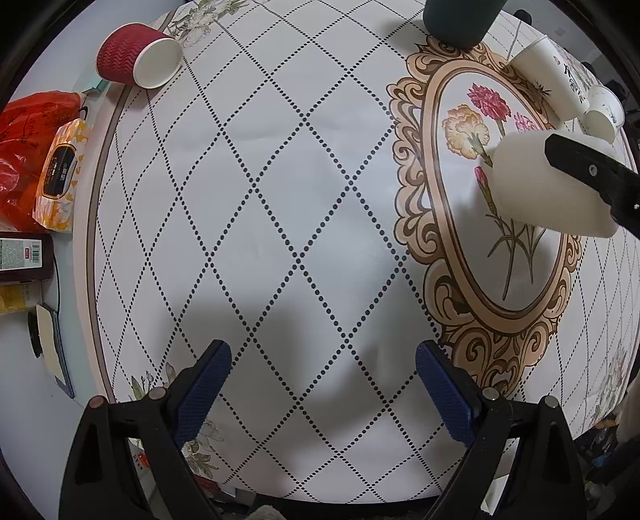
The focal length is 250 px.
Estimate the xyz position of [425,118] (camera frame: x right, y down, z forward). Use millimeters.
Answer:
(124, -180, 233)

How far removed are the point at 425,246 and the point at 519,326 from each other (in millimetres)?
171

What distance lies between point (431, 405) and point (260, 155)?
35.7 cm

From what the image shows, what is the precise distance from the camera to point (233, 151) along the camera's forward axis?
0.252 m

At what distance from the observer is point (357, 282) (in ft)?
0.812

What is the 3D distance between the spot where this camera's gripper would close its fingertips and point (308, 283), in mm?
123

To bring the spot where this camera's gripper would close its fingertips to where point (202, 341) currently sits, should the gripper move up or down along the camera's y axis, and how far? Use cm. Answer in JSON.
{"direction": "down", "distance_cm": 5.1}

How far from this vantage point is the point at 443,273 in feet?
0.787

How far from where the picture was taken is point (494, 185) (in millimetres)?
228

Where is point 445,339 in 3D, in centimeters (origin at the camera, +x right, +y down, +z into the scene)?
(13.8, 7.7, 24.2)

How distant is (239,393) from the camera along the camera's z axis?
262 millimetres

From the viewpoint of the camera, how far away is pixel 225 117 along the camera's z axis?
9.90 inches

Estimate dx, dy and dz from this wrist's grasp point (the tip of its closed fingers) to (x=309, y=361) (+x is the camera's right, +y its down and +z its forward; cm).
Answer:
(-1.3, 6.4, 12.3)

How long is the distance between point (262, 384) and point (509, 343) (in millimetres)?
309

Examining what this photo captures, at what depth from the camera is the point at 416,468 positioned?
247mm

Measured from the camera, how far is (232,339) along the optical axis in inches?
10.24

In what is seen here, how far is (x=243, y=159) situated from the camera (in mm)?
252

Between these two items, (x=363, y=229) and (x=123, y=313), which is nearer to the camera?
(x=363, y=229)

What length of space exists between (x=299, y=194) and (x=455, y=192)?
0.173 m

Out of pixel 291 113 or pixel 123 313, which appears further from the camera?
pixel 123 313

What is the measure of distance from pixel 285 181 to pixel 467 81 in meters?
0.300

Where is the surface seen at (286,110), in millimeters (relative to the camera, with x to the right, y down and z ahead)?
(-42, -190, 246)

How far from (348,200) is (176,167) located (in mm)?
225

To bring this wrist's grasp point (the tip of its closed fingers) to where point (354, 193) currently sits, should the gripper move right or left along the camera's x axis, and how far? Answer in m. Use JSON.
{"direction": "right", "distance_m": 0.034}
